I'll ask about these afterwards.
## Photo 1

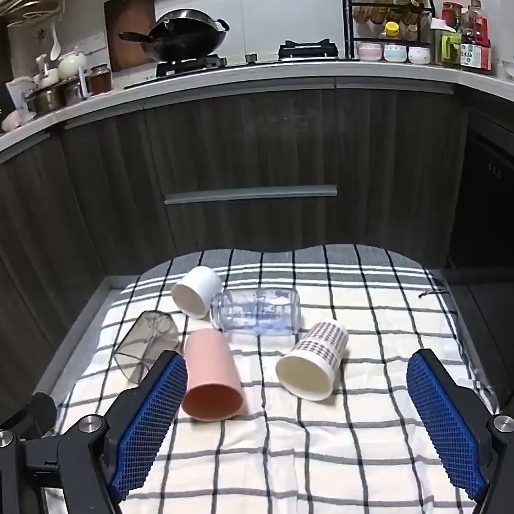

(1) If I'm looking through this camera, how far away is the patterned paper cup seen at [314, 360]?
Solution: 36.7 centimeters.
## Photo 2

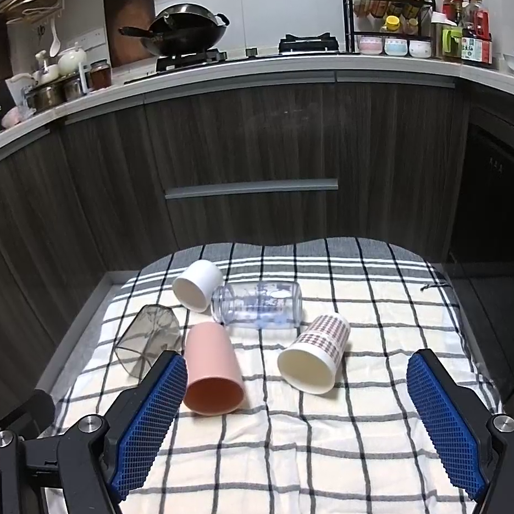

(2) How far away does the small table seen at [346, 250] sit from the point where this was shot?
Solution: 63.9 centimeters.
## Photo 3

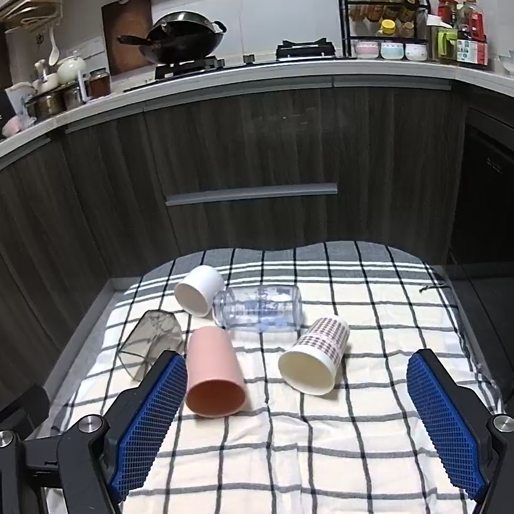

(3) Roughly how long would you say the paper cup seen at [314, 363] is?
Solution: 10.5 centimeters.
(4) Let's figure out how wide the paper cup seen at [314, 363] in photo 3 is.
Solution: 6.3 centimeters.
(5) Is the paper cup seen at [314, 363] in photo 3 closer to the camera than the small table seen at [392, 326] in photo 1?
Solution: Yes.
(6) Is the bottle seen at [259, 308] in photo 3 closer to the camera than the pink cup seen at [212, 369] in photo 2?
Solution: No.
